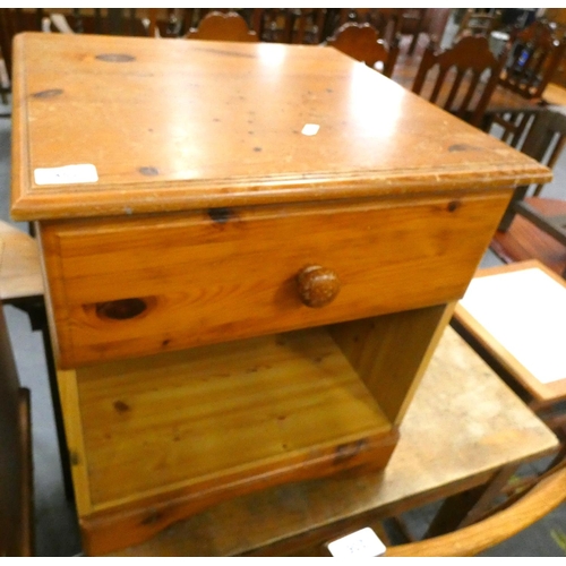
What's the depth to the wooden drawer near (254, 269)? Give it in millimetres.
around 692 millimetres

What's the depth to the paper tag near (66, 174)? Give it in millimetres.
around 604 millimetres

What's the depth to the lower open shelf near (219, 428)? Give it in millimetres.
around 930 millimetres

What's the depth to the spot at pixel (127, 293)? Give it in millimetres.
around 656 millimetres

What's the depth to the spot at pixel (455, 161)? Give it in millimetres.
around 726 millimetres

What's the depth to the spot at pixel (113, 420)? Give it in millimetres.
around 922 millimetres

